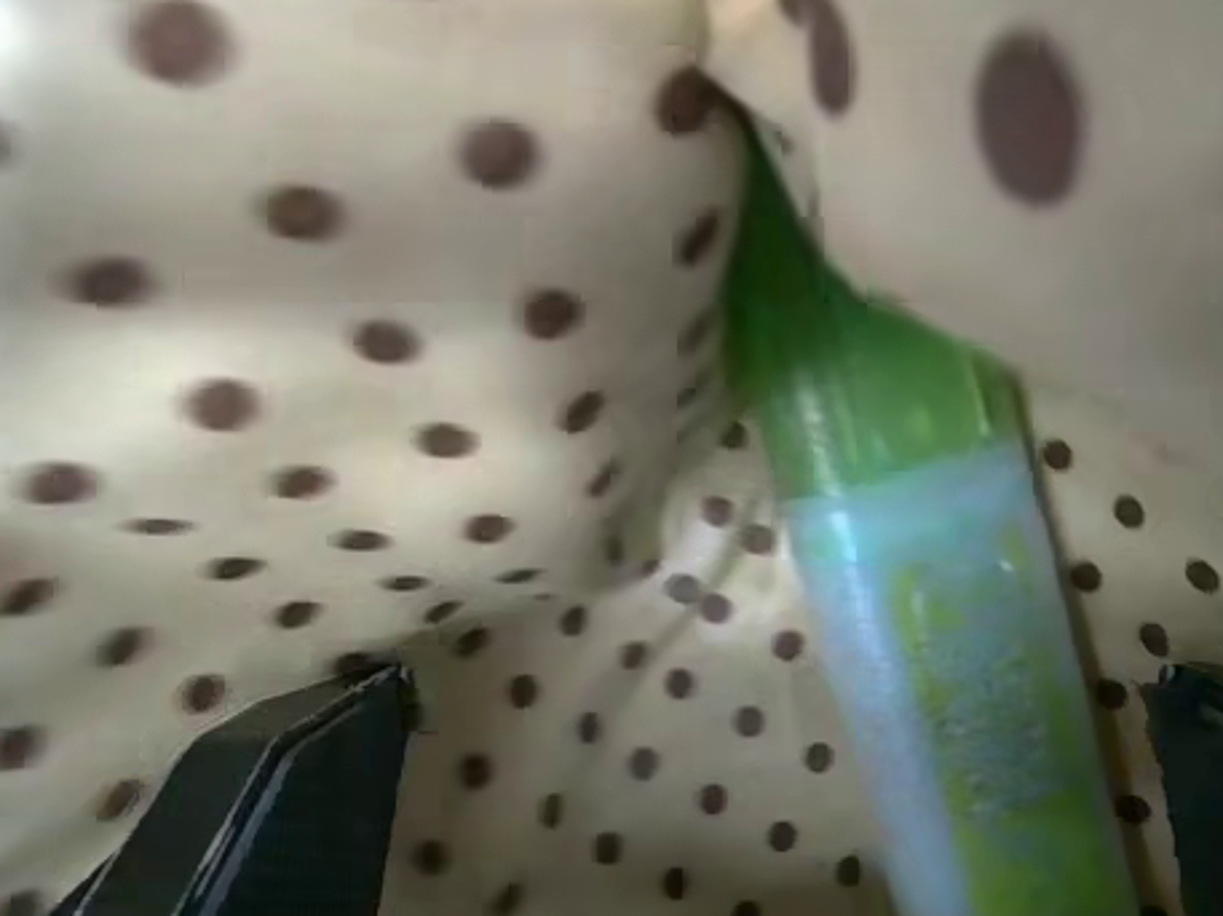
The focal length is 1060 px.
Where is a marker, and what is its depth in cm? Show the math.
Position in the image: (954, 761)
Opposite edges: (825, 669), (1063, 597)
Size in the image = sqrt((1063 - 825)^2 + (669 - 597)^2) = 249 px
True size: about 2.4 cm
Depth = focal length * true size / size in the image = 1060 * 2.4 / 249 = 10.2 cm
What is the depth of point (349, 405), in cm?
7.7
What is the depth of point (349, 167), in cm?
6.5
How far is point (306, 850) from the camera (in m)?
0.075
